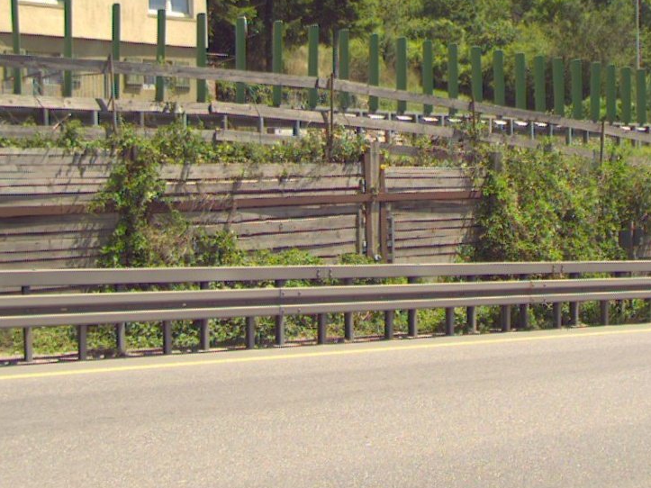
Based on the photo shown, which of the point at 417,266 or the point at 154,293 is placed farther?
the point at 417,266

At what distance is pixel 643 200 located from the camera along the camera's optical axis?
53.0 feet

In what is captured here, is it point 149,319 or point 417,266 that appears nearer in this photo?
point 149,319

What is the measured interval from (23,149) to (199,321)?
272cm

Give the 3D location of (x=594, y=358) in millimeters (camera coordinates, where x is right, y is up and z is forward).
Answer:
(2773, -1138, 9358)

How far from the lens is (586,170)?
15.6 metres

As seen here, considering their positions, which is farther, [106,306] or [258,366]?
[106,306]

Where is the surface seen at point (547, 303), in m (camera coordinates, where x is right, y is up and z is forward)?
(3.17, -0.83, 12.98)

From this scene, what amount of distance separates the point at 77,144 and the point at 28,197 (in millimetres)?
839

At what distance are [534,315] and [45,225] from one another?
275 inches

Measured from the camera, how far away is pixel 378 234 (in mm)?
12628

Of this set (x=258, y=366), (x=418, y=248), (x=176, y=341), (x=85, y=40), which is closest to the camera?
(x=258, y=366)

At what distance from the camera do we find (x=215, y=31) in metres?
43.0

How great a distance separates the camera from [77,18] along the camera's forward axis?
2589cm

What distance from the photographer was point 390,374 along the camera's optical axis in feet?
27.4

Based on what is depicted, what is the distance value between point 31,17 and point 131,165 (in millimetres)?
16431

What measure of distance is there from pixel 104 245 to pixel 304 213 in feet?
9.47

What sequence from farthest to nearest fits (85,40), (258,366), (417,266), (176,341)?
1. (85,40)
2. (417,266)
3. (176,341)
4. (258,366)

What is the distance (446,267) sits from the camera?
11865 millimetres

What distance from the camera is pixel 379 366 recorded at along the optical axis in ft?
28.6

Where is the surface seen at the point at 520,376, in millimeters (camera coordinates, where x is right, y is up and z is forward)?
(1780, -1170, 8278)

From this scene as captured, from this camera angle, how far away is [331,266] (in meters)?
10.9

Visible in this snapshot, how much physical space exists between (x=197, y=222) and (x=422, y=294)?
3007mm
